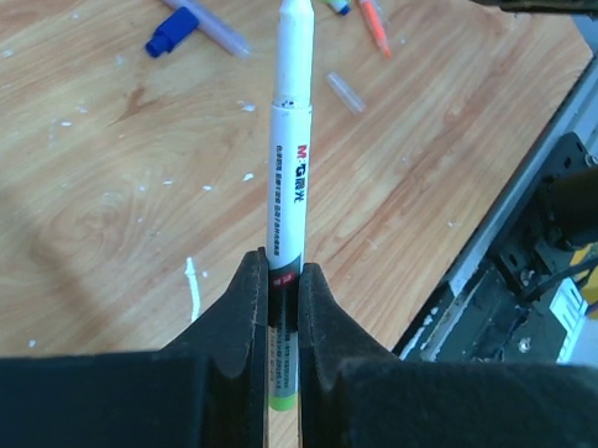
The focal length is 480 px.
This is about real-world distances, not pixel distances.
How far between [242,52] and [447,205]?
0.184 m

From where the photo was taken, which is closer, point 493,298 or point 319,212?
point 319,212

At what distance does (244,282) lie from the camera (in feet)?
0.391

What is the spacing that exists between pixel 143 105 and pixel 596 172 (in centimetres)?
33.9

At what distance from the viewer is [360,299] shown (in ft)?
0.965

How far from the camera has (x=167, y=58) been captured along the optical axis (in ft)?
0.844

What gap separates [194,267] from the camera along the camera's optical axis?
0.791 feet

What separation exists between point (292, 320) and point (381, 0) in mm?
340

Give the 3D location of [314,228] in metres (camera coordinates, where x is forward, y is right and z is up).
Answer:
(0.287, 0.009, -0.003)

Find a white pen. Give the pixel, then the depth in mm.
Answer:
(292, 131), 111 mm

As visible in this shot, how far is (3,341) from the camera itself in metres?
0.191

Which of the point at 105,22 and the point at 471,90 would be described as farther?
the point at 471,90

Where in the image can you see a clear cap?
[344, 91]

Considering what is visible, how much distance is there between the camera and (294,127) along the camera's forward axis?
11.1cm

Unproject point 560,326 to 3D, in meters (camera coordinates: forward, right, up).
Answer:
(0.396, 0.212, -0.083)

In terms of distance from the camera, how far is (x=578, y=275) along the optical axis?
44.6 cm

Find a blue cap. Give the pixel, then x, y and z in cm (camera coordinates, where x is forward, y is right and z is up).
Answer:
(172, 32), at (25.0, -6.7, 10.1)

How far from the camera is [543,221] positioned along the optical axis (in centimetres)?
40.1

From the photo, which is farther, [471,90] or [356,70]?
[471,90]

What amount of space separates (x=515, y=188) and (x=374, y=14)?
0.186m
